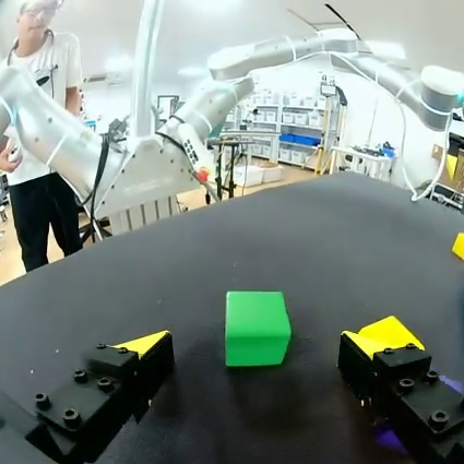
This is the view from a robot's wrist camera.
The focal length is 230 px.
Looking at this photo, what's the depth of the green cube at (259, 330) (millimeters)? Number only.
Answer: 100
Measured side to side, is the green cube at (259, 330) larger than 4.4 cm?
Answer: No
